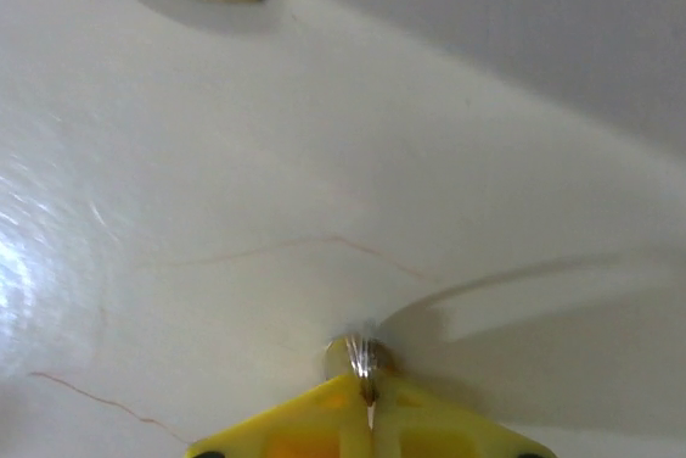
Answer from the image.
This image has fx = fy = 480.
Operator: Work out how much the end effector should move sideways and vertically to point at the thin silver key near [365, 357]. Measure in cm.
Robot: left 0.1 centimetres / up 0.9 centimetres
